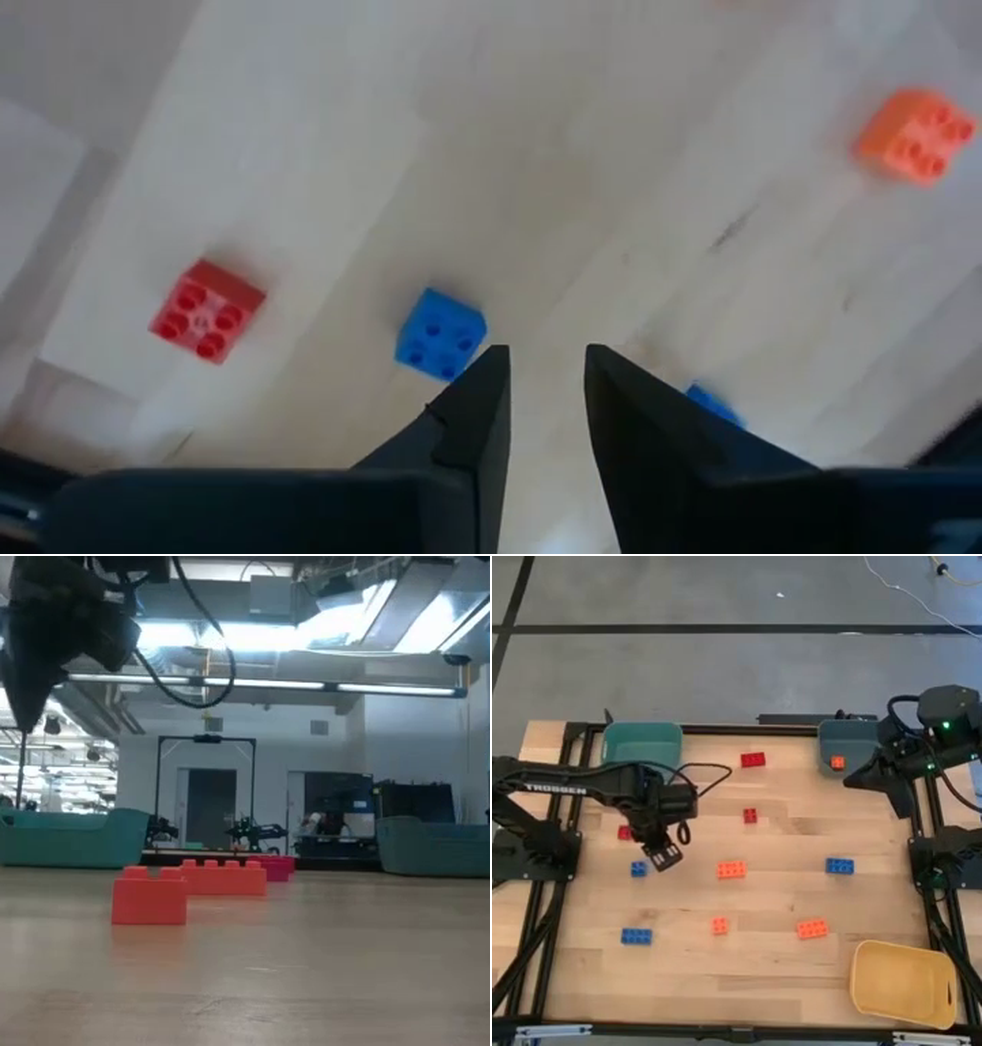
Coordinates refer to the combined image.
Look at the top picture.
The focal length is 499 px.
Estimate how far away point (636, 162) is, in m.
0.22
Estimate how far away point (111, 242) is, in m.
0.21
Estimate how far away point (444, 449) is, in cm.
6.5
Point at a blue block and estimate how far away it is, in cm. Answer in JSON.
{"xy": [441, 332], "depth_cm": 22.4}
